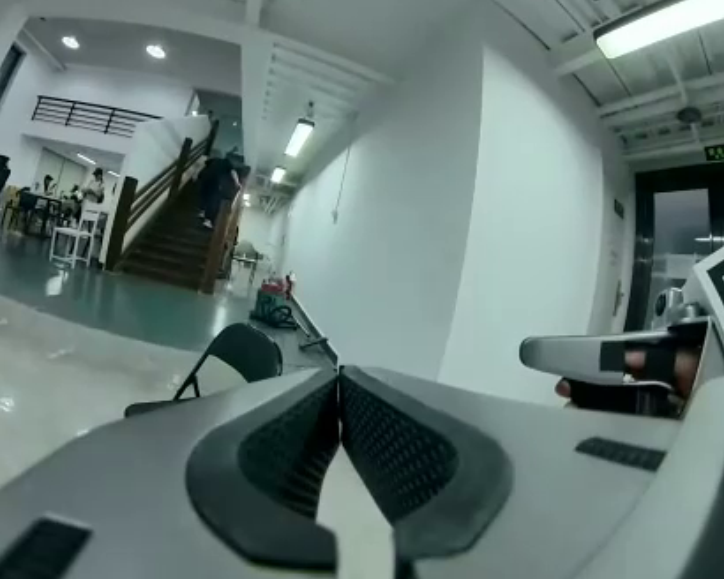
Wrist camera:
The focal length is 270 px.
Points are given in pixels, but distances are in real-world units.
The segment joining point (334, 272) and point (553, 297) has a length of 1.80 meters.
Measured from the camera, point (324, 350) is 2.43 meters away.
From where the picture was taken, point (334, 272) is about 2.55 meters away.
